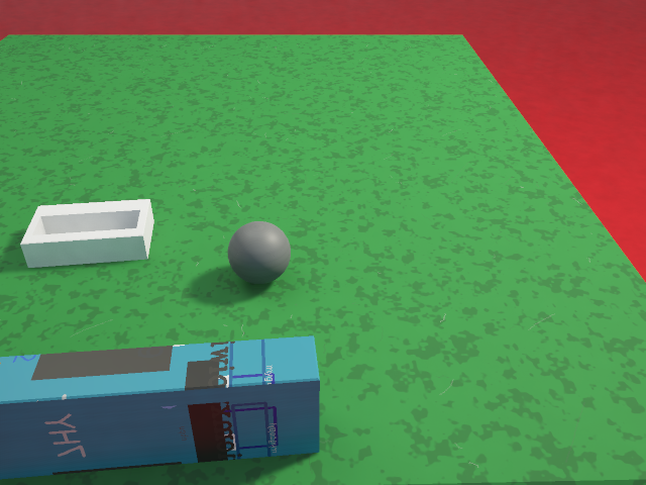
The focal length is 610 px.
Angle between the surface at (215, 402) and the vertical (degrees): 0
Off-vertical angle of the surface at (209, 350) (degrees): 90
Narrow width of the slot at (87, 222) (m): 0.025
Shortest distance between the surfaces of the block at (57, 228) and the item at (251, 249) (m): 0.066
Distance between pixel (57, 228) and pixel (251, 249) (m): 0.169
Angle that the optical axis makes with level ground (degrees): 35
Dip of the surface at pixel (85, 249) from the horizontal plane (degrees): 90
